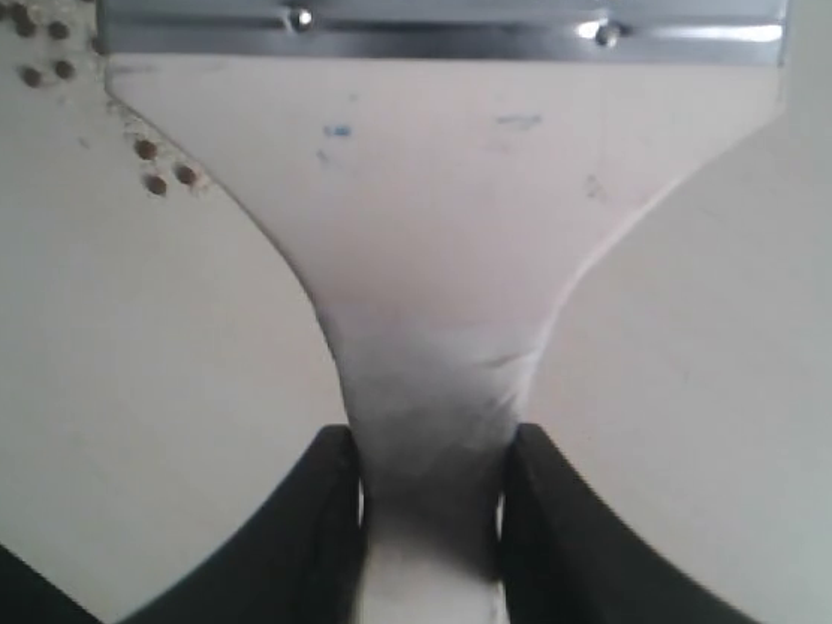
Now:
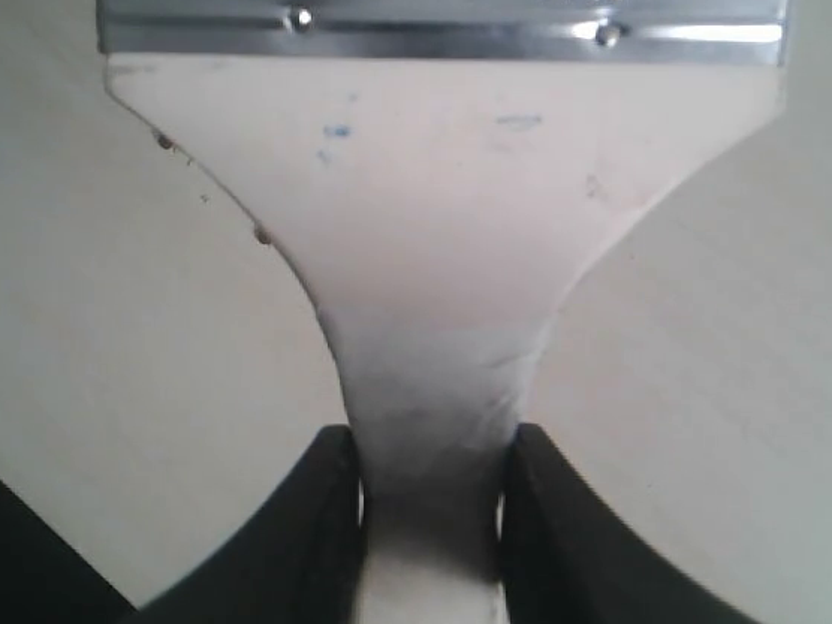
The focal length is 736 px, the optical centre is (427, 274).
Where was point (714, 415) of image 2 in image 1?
[652, 360]
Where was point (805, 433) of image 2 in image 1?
[747, 374]
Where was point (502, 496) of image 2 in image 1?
on the gripper
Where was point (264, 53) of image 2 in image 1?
moved
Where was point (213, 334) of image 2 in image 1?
[108, 297]
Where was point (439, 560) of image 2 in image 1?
moved
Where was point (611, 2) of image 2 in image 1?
moved
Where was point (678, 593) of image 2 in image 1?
on the gripper
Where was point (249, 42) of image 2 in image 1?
moved
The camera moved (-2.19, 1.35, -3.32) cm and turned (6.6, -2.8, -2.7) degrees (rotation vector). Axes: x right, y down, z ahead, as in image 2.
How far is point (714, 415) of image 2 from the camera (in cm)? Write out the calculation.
Same point in image 1: (652, 360)
Lens distortion: small
Without the rotation = (652, 360) rotated by (-6.6, 2.8, 2.7) degrees = (691, 462)
Parallax in y = 462 − 415 = 47 px
Pixels from centre = 462 − 274 = 188 px
Depth = (focal length × move down − pixels from centre × move ahead) ÷ parallax = (736 × 1.35 − 188 × (-3.32)) ÷ 47 = (993.6 − (-624.16)) ÷ 47 = 1617.76 ÷ 47 = 34.4 cm
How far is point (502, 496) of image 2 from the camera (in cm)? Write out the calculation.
Same point in image 1: it moves with the camera, so can't triangulate
Depth ≈ 11.4 cm
